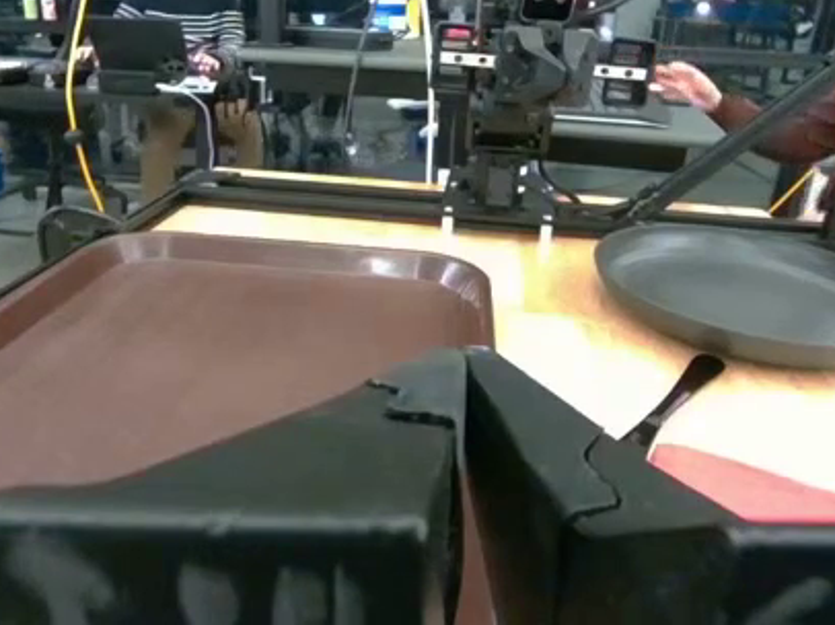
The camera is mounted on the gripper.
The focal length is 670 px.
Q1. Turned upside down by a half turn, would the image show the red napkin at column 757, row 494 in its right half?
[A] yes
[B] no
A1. B

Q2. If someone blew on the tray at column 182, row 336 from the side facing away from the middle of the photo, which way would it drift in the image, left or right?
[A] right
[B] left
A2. A

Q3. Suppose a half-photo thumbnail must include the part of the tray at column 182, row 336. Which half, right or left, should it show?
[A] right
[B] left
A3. B

